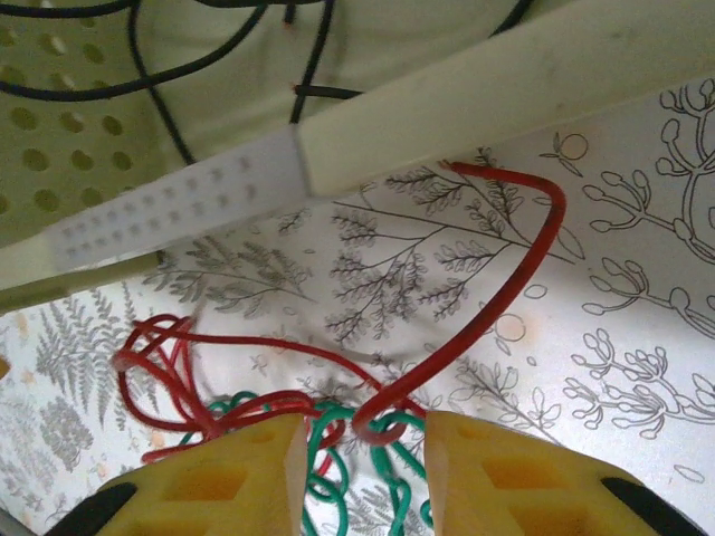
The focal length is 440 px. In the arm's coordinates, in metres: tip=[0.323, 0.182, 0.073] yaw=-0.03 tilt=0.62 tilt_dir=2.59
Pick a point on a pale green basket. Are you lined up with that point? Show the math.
Pale green basket: pixel (503, 95)
Spot straight below the gripper: (459, 351)
Offset right in the picture ≈ 0.033 m
Offset up in the picture ≈ 0.060 m
Picture right, in the arm's axes = (cos(yaw), sin(yaw)) = (cos(-0.03), sin(-0.03)) = (1.000, -0.030)
Picture up, in the arm's axes = (-sin(yaw), cos(yaw)) = (0.030, 1.000)
Move = offset right * picture right + offset up * picture up = 0.033 * (1.000, -0.030) + 0.060 * (0.030, 1.000) = (0.035, 0.059) m
New position = tip + move = (0.323, 0.182) + (0.035, 0.059) = (0.358, 0.241) m
Length of the move = sqrt(0.035^2 + 0.059^2) = 0.069 m
Lined up (within 0.02 m)? 0.069 >= 0.02, so no
